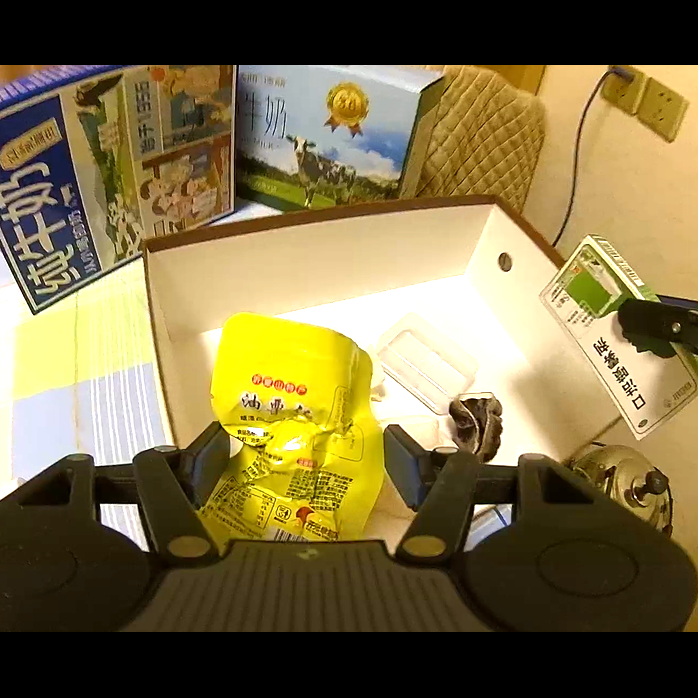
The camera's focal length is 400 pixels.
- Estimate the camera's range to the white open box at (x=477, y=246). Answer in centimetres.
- 43.4 centimeters
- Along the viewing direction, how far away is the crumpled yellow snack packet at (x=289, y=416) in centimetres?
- 14.2 centimeters
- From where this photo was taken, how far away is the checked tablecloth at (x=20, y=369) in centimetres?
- 29.2 centimeters
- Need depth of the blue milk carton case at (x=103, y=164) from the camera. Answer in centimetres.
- 29.4 centimeters
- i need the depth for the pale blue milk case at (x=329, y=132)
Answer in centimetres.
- 39.4 centimeters
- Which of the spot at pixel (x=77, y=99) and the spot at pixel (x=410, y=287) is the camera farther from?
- the spot at pixel (x=410, y=287)
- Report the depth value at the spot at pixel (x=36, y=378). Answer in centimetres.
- 29.2 centimeters
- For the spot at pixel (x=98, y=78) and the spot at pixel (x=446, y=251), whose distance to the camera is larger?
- the spot at pixel (x=446, y=251)
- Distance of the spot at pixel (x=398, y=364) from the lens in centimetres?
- 37.7 centimeters
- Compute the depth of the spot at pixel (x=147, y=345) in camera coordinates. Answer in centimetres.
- 34.1 centimeters
